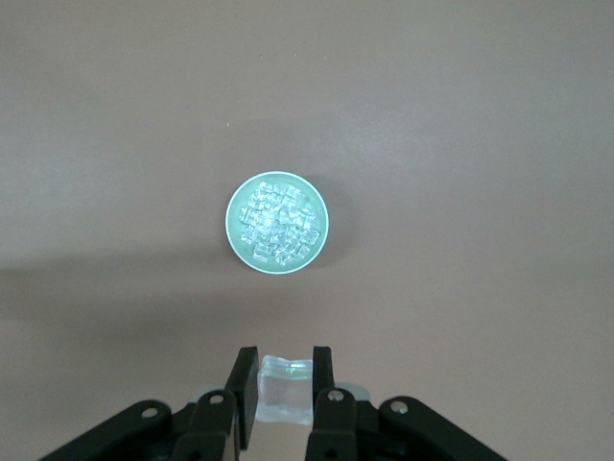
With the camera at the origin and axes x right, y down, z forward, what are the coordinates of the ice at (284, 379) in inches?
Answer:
-0.4, 2.4, 6.1
